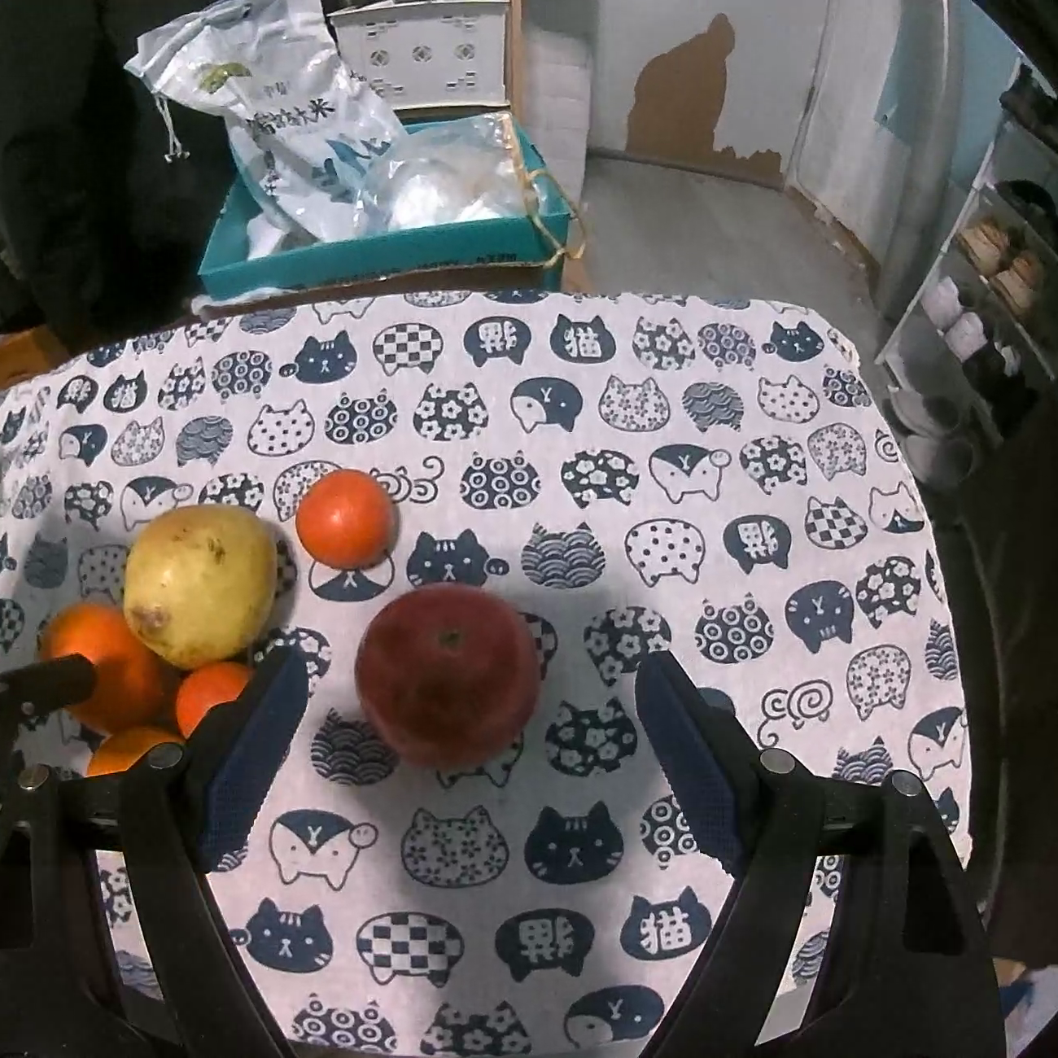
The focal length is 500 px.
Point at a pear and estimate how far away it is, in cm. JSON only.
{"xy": [198, 583], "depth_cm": 17.6}
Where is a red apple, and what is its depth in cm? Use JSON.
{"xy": [448, 672], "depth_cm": 15.9}
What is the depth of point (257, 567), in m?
0.20
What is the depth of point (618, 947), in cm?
14.3
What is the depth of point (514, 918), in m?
0.15
